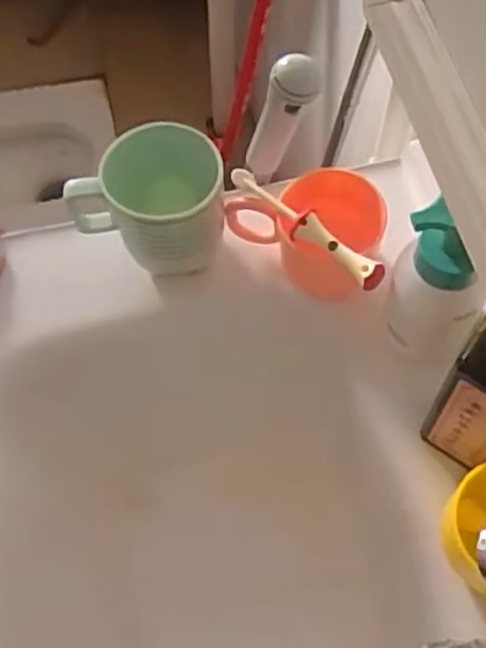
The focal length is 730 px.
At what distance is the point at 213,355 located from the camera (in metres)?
0.61

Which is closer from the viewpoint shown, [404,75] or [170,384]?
[404,75]

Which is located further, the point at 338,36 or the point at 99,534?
the point at 338,36

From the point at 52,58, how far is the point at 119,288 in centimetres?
162.5

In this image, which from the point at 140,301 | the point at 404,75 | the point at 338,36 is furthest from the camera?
the point at 338,36

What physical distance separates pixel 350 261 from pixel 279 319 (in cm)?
11.0

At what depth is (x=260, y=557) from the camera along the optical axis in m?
0.63

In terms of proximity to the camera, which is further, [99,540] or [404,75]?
[99,540]

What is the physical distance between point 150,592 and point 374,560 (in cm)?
18.8

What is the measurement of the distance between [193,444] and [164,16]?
1417 mm

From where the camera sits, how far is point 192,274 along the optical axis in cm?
59.0

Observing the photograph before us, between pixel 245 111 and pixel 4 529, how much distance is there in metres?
0.75

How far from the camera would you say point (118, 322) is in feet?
1.96

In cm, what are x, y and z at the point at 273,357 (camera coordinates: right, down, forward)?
(2.7, 2.7, 60.7)

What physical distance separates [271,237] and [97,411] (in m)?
0.20

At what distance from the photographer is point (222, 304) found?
1.955ft

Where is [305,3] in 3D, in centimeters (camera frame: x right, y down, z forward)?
(10.6, -53.8, 119.3)

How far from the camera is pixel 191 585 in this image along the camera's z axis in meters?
0.62

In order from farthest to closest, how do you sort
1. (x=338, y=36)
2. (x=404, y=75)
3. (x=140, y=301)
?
(x=338, y=36) > (x=140, y=301) > (x=404, y=75)

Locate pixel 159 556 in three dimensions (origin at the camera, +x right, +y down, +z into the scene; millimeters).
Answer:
(-67, 193, 626)

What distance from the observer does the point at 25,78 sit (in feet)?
6.77

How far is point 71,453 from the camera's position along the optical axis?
24.27 inches

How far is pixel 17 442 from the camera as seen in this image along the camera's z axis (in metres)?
0.61
